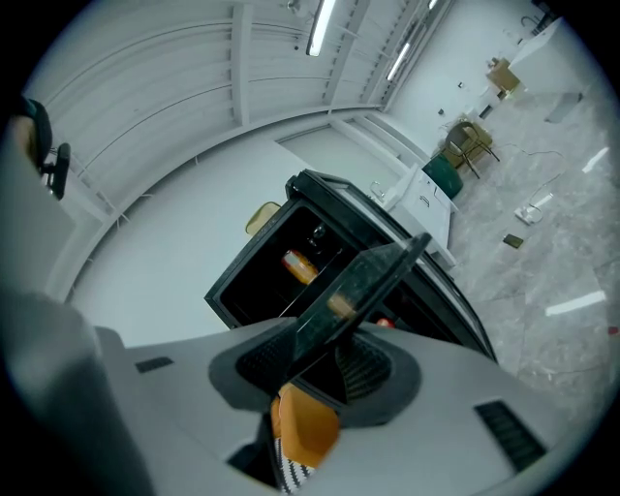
depth to the spot at pixel (251, 188) (meters): 1.296
depth to the spot at pixel (438, 227) (meters): 1.056
depth to the spot at pixel (226, 227) (meters): 1.101
